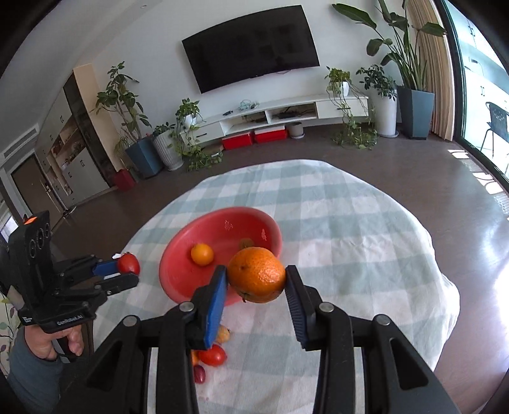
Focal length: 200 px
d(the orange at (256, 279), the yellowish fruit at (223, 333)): 17 cm
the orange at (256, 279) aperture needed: 3 cm
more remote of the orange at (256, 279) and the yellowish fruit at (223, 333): the yellowish fruit
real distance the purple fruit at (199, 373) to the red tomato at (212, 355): 4 cm
